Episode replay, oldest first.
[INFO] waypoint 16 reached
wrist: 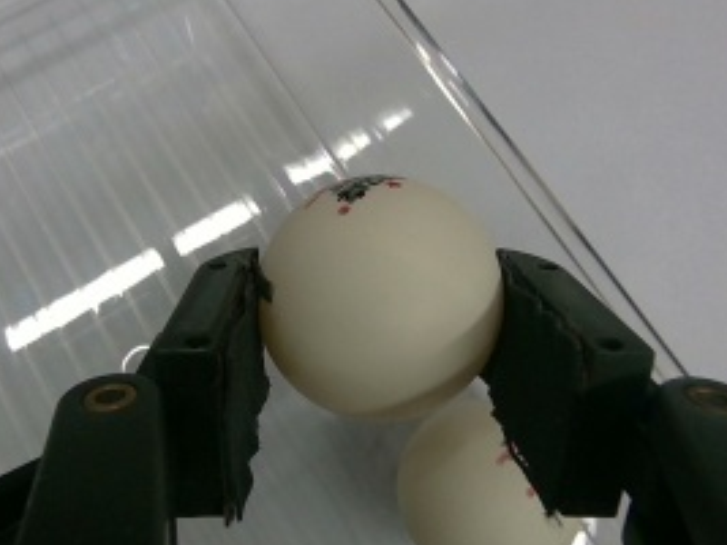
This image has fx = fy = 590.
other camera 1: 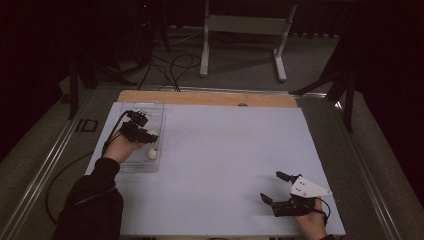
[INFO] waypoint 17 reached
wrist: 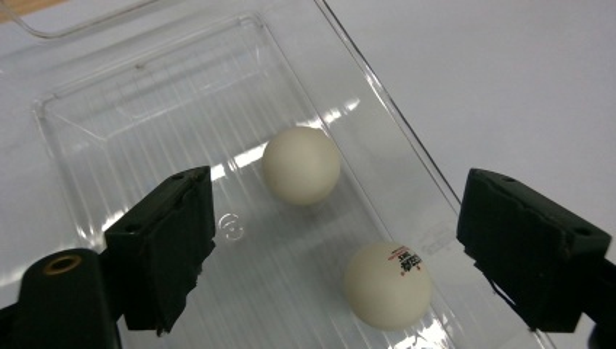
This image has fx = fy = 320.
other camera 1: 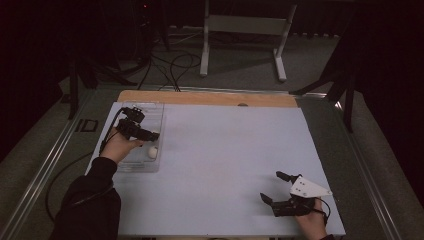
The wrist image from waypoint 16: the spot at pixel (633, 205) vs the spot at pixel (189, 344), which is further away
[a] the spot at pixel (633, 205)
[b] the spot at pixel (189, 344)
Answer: [a]
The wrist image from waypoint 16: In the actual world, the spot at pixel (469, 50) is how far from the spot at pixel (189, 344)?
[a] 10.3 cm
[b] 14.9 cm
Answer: [b]
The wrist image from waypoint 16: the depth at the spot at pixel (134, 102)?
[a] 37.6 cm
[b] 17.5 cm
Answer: [b]
